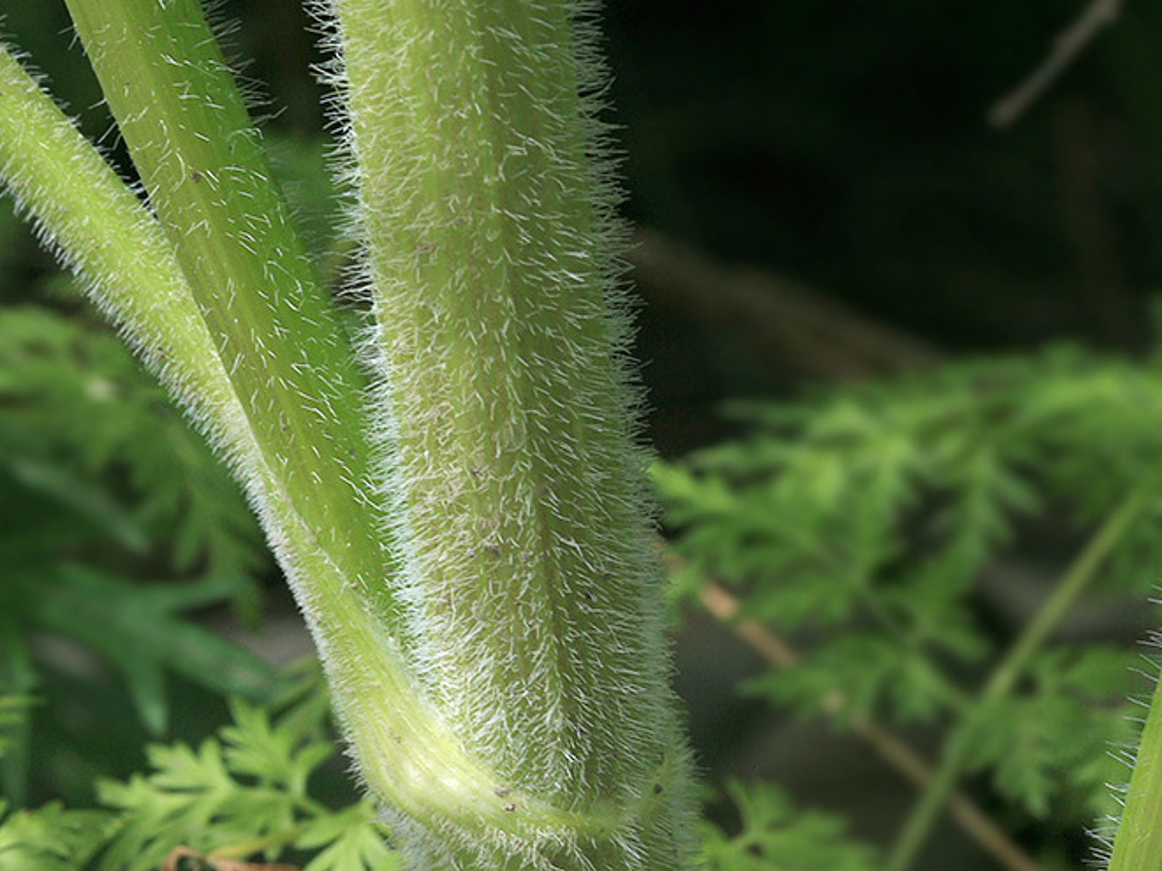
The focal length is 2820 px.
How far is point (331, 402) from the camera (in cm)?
25.0
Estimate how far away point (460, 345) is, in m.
0.244
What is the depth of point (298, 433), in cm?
24.8
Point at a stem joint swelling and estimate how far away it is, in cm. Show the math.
Location: (492, 799)
Edge pixels: (356, 753), (643, 829)
Size in the image = √((643 − 356)² + (829 − 753)²) = 297 px
True size ≈ 2.6 cm
Distance = focal length × true size / size in the image = 2820 × 2.6 / 297 = 24.7 cm
